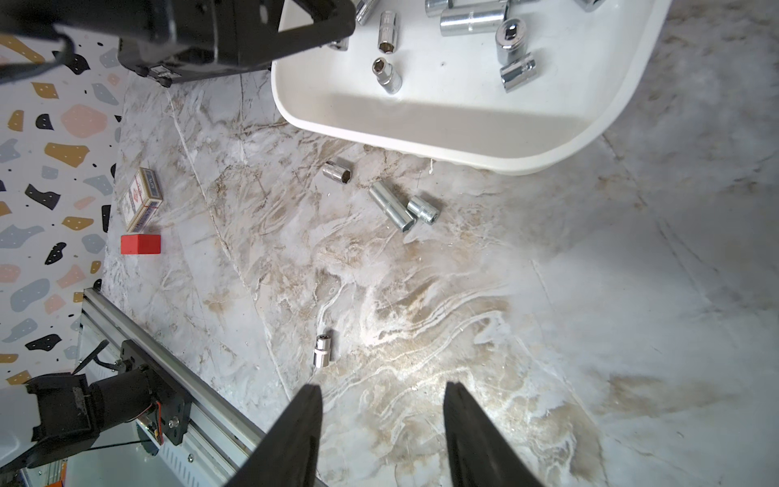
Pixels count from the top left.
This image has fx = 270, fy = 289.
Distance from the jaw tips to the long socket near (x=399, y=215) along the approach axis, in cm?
Around 15.2cm
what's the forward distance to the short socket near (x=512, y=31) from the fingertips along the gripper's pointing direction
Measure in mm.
Around 162mm
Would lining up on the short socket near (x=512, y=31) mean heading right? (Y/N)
Y
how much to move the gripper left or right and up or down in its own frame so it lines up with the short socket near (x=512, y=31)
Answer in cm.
8.5cm right / 12.4cm up
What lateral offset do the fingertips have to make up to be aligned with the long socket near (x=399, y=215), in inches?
0.4in right
